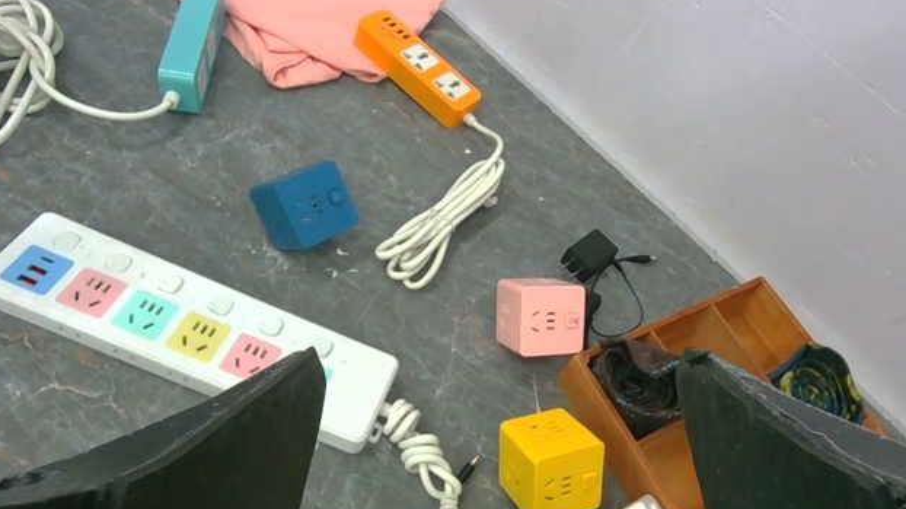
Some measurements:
To have a horizontal scan of the image reach the yellow cube located at [549, 476] before the blue cube located at [302, 201], should it begin at the left or right edge? right
If the yellow cube located at [549, 476] should be pushed toward the blue cube located at [302, 201], do the fingers go on its right or left side in the camera image? right
If the photo is trimmed a little at a time from the top, which of the blue cube located at [302, 201] or the yellow cube located at [549, 476] gets cut off first? the blue cube
Pushing a blind up over this picture from the bottom, which disappears first: the yellow cube located at [549, 476] or the blue cube located at [302, 201]? the yellow cube
